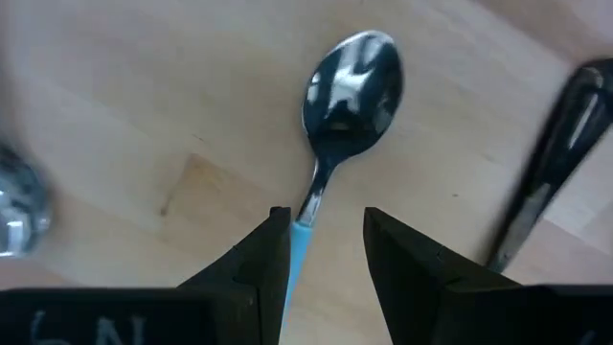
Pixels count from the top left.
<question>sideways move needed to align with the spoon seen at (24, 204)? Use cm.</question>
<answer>Approximately 12.2 centimeters to the left.</answer>
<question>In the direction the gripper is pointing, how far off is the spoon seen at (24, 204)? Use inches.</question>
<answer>0.6 inches ahead.</answer>
